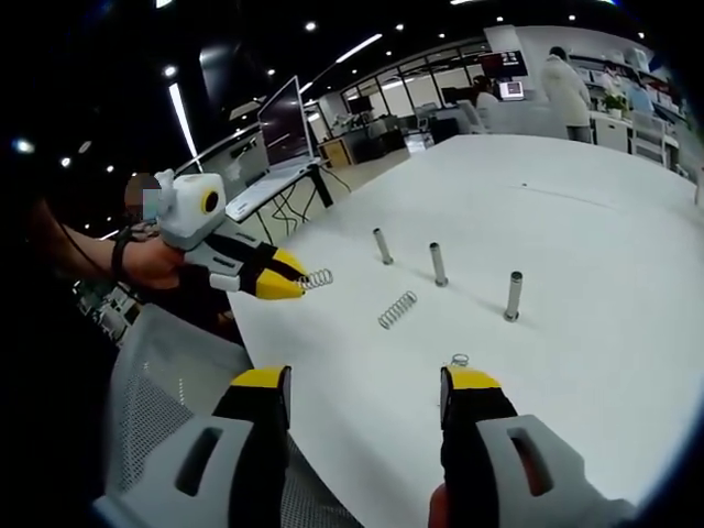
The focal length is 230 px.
The camera sees the surface at (320, 106) at a depth of 4870 millimeters.
From the viewpoint of this photo, the surface at (228, 160) is 4736 millimeters away.
Between the surface at (211, 345) and the surface at (484, 144), the nearer to the camera turns out to be the surface at (211, 345).
The image puts the surface at (333, 213) at a depth of 617 millimeters.
Of the surface at (333, 90) and the surface at (416, 168), the one in front from the camera's view is the surface at (416, 168).
